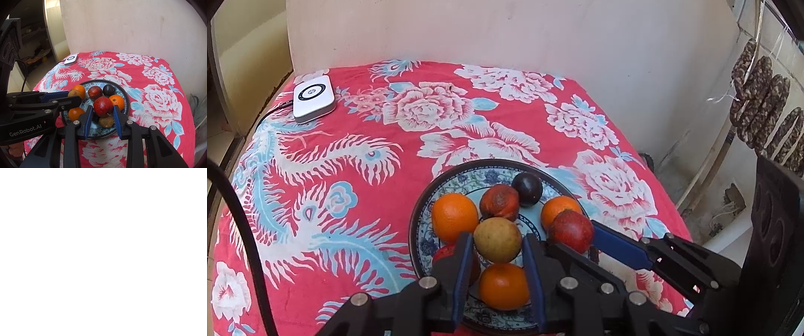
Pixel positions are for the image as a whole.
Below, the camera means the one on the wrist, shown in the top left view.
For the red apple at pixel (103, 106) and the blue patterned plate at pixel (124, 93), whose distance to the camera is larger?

blue patterned plate

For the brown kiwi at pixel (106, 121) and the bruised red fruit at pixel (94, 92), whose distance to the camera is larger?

bruised red fruit

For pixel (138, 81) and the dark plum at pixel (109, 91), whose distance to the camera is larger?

pixel (138, 81)

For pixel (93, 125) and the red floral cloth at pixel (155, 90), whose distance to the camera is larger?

red floral cloth at pixel (155, 90)

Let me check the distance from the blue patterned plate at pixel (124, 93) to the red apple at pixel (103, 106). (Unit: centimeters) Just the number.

7.6

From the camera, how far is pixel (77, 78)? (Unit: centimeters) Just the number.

25.4

